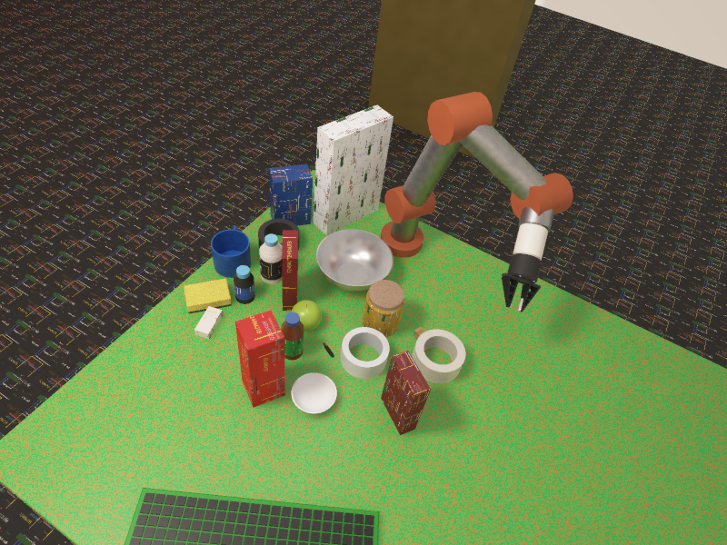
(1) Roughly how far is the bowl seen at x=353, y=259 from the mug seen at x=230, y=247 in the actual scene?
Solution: Approx. 32 cm.
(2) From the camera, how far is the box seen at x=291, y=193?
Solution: Approx. 141 cm.
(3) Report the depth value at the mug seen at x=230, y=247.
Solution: Approx. 140 cm.
